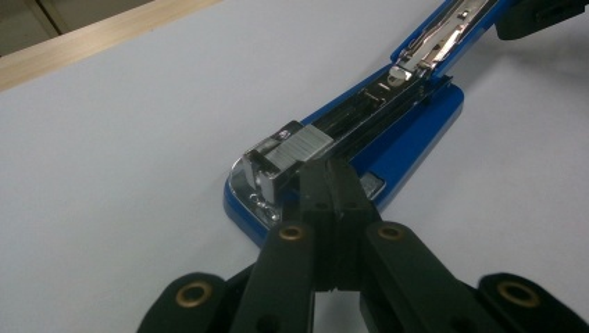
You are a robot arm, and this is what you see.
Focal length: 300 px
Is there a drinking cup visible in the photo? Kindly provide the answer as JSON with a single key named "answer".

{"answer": "no"}

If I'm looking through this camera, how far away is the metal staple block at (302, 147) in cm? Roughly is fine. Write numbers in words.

Nine centimetres.

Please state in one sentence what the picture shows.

The picture shows a dark robotic gripper positioned over an open blue stapler on a white surface.

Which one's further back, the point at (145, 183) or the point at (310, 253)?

The point at (145, 183).

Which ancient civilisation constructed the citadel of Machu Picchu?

The Inca civilisation

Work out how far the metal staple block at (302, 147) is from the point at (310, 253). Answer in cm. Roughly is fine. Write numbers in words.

Four centimetres.

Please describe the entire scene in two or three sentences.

An open blue stapler with metal parts lies on a plain white surface, with a strip of staples visible inside it. The dark jaws of a gripper, fitted with brass-coloured joints, extend from the bottom of the view towards the stapler. A light wood-coloured edge appears in the upper left corner, and part of another dark object is visible in the upper right.

